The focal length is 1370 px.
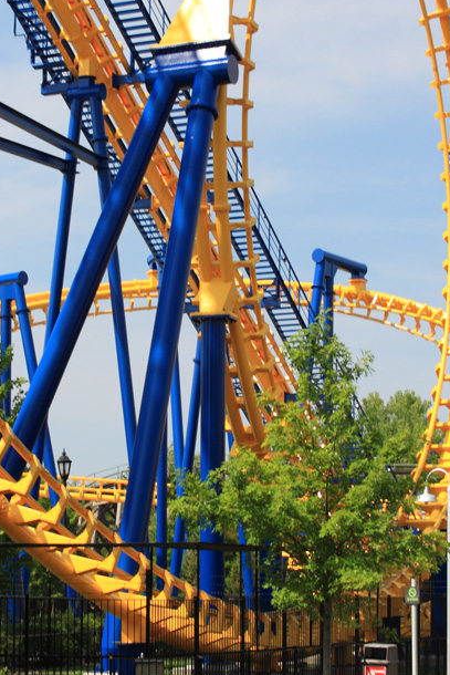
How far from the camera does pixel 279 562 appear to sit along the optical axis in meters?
20.9

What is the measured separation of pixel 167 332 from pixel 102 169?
7.53 meters

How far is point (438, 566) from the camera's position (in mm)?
23925

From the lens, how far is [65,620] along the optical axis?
26151mm

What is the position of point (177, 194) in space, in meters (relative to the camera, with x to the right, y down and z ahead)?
(-0.79, -2.37, 22.60)

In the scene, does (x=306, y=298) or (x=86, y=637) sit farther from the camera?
(x=306, y=298)

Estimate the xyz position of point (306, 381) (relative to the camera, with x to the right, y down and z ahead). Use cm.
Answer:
(127, 67, 2138)

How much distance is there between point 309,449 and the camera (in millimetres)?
21005

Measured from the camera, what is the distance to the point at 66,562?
19910 mm

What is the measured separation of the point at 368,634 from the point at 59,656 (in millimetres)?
12724

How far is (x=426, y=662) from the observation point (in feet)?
98.3

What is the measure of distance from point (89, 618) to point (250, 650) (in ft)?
23.1

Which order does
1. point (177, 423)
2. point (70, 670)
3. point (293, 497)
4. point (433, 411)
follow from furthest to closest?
point (177, 423)
point (433, 411)
point (70, 670)
point (293, 497)

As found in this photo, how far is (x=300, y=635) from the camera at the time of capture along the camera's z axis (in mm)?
29185

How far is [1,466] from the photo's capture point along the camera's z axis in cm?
2049

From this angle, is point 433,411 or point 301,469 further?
point 433,411

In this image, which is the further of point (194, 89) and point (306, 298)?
point (306, 298)

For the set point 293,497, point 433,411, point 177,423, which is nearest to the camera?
point 293,497

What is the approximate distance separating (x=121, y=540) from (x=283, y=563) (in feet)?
8.19

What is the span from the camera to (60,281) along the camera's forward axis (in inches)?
1085

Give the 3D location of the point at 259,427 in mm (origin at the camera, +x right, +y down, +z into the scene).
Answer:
(811, 2143, 32812)

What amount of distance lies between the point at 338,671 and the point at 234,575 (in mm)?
32868

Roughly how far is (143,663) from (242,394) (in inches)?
565
